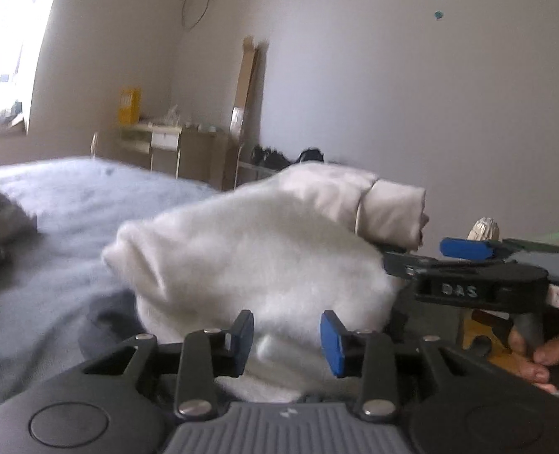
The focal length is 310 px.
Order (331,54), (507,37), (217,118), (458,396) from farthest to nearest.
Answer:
(217,118), (331,54), (507,37), (458,396)

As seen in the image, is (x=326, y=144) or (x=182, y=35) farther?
(x=182, y=35)

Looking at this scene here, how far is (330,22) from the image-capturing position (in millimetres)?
1611

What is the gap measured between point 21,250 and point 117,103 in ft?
6.624

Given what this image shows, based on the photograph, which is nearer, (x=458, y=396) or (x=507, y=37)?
(x=458, y=396)

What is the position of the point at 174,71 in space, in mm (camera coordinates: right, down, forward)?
(-889, -1325, 2292)

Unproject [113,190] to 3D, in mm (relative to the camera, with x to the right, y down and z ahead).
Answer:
(-459, -106, 766)

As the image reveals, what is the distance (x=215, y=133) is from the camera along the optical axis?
1.950 m

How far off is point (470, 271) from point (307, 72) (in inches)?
73.38

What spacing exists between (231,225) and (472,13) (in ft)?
6.159

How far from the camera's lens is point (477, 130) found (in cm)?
134.3

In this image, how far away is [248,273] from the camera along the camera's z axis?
9.67 inches

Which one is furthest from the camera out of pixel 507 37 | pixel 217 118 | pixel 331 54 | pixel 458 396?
pixel 217 118

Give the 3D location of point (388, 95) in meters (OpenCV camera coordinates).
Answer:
(0.600, -0.743, 1.549)

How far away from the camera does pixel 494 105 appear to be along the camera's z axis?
1.260m

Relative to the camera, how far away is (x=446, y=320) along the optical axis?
0.436 meters

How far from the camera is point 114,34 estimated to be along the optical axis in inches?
69.03

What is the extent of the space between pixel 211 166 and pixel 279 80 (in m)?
0.724

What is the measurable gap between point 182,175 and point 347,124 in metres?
1.032

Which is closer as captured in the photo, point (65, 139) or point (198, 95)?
point (65, 139)

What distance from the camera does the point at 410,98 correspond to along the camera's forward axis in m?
1.490

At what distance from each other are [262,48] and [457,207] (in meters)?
1.595

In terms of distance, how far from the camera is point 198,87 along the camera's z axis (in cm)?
218.9
